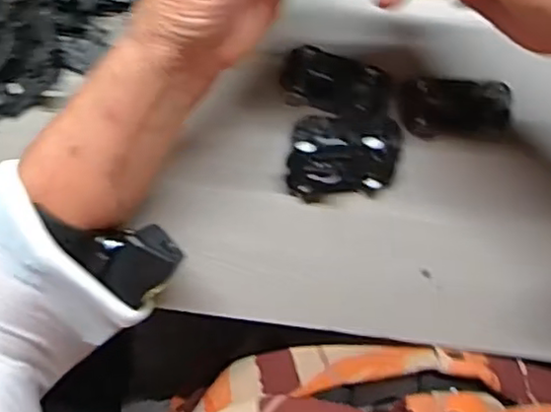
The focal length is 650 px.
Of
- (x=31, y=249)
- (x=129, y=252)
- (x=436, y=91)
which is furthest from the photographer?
(x=436, y=91)

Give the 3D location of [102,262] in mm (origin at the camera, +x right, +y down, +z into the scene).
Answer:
(-93, 30, 347)

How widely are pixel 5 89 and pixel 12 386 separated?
7.18 inches

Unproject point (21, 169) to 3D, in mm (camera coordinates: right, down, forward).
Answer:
(-131, -19, 331)

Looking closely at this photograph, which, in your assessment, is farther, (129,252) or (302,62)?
(302,62)

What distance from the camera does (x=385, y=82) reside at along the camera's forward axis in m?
0.386

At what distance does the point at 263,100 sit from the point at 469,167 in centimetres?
13.0

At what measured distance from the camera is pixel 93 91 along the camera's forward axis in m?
0.319

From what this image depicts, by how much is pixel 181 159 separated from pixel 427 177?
148 mm

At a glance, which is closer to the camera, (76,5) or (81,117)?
(81,117)

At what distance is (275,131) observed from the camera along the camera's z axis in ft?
1.295

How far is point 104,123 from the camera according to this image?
1.052 ft

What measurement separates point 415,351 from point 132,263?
170mm

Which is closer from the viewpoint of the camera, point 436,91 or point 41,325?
point 41,325

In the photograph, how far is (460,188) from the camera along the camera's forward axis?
1.289ft

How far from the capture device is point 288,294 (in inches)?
15.63

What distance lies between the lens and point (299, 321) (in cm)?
39.6

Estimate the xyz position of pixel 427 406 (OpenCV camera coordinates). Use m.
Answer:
(0.070, 0.093, 0.310)

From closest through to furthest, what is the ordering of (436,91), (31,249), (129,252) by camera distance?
(31,249) < (129,252) < (436,91)

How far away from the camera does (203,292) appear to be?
392 millimetres

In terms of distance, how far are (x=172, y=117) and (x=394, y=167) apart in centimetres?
13.8

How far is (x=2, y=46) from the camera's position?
1.287 feet

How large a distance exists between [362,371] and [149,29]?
227 millimetres
